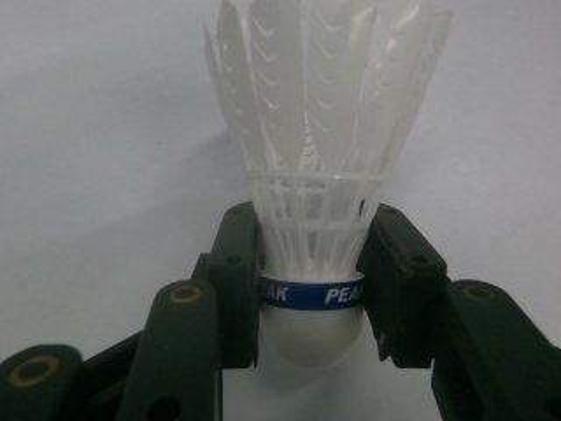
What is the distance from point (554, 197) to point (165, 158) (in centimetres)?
15.0

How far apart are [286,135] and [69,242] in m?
0.080

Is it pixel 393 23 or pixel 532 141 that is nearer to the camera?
pixel 393 23

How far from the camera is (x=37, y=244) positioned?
0.356 feet

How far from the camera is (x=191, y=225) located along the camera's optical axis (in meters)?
0.120

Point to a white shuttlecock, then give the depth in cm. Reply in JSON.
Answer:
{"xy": [314, 176], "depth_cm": 7.0}

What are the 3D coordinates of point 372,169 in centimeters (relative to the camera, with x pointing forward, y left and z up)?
(7.2, -1.7, 0.8)

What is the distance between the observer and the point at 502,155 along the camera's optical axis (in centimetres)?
15.4

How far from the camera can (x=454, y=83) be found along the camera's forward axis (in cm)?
16.2

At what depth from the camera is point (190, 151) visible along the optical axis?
0.419ft

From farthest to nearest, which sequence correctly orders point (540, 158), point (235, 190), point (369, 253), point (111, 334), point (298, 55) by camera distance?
point (540, 158)
point (235, 190)
point (111, 334)
point (369, 253)
point (298, 55)

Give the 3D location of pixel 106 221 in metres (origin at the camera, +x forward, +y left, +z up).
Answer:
(0.115, 0.053, -0.003)

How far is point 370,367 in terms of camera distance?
116mm

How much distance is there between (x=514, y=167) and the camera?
153mm

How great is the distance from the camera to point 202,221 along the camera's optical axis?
120mm

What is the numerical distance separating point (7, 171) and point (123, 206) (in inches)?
1.43

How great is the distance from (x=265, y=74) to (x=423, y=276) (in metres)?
0.045
